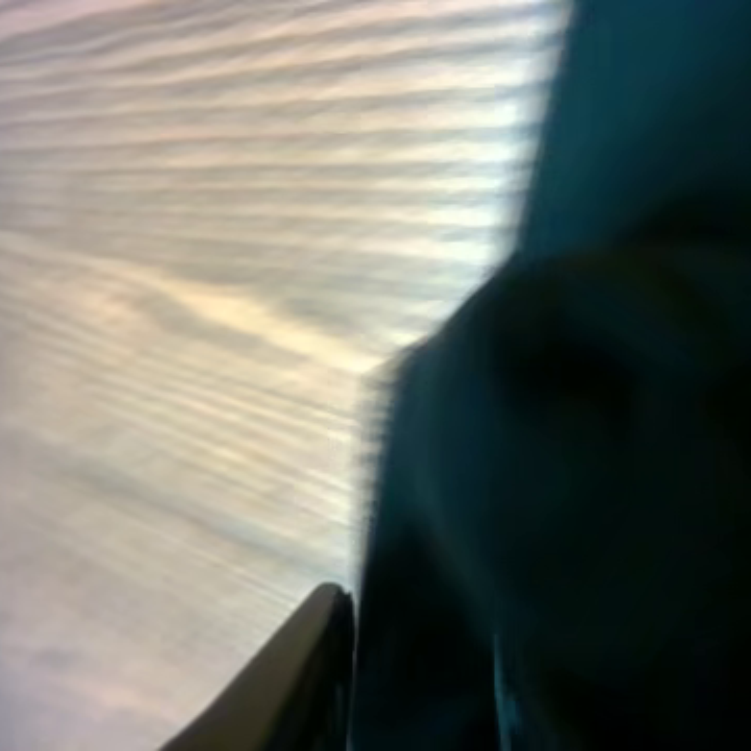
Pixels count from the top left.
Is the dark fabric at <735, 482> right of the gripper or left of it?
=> Should be right.
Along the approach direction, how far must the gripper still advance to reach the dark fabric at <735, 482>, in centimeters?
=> The dark fabric at <735, 482> is 4.3 cm ahead.
